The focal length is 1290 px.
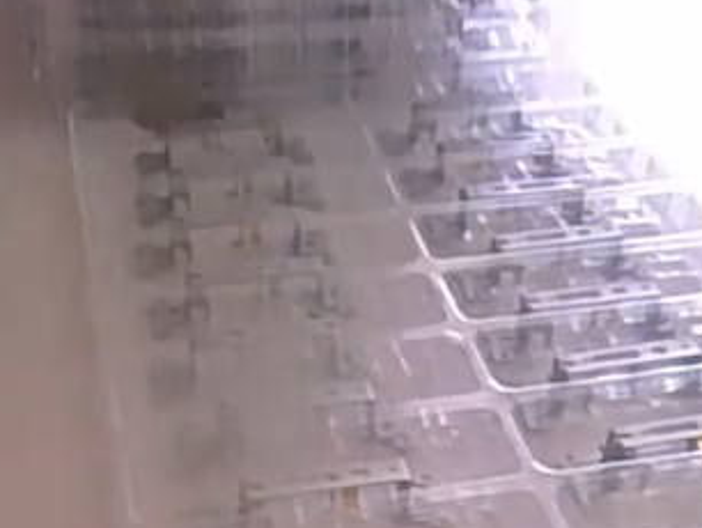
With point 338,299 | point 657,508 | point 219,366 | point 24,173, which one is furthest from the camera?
point 24,173

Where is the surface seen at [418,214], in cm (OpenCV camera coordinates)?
(3.8, -2.8, 72.4)

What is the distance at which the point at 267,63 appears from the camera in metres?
0.83

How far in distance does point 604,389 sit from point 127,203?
296 mm

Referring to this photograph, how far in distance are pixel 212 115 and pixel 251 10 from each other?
71 millimetres

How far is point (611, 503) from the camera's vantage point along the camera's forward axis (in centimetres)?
56.0

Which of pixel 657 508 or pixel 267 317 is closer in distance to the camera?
pixel 657 508

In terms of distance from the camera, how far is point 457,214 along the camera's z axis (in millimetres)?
735

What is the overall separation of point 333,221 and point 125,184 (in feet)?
0.41

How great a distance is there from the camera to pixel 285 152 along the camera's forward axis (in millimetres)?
774

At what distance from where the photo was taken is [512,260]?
67.5 cm

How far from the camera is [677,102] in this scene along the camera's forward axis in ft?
4.37

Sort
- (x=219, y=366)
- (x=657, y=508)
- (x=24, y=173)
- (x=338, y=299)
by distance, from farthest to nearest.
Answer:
(x=24, y=173) → (x=338, y=299) → (x=219, y=366) → (x=657, y=508)

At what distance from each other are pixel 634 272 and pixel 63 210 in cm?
31.5

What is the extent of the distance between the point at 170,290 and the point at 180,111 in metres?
0.19

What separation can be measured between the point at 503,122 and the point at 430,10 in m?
0.10

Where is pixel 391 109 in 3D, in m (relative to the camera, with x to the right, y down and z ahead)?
(0.025, -0.098, 0.820)

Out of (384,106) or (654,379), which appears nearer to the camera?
(654,379)

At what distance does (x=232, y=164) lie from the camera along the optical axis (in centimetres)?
76.3

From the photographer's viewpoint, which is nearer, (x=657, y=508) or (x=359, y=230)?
(x=657, y=508)

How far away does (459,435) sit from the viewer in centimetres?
60.5

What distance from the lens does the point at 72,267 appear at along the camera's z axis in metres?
0.68

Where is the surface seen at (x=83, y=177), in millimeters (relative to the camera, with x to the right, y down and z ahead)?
(-154, -49, 739)
